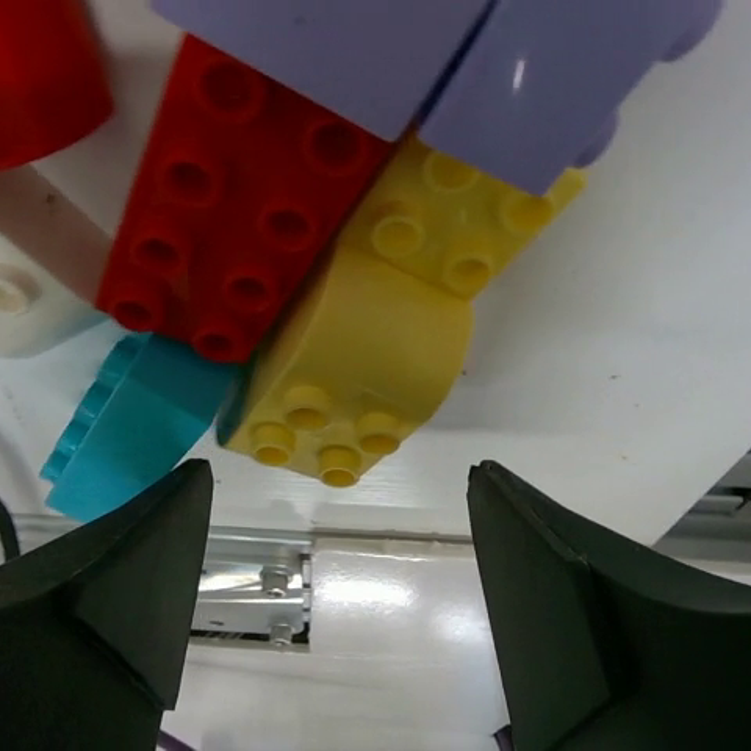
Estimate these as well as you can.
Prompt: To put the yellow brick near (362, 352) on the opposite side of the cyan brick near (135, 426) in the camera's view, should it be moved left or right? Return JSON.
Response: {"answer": "left"}

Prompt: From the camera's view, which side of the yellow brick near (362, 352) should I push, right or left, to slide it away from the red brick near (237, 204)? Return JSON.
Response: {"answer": "left"}

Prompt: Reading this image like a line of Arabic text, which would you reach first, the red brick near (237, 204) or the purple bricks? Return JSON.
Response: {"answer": "the purple bricks"}

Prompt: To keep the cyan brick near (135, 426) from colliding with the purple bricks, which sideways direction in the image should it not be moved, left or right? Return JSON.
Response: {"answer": "right"}

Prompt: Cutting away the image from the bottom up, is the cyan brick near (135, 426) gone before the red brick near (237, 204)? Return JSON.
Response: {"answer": "yes"}

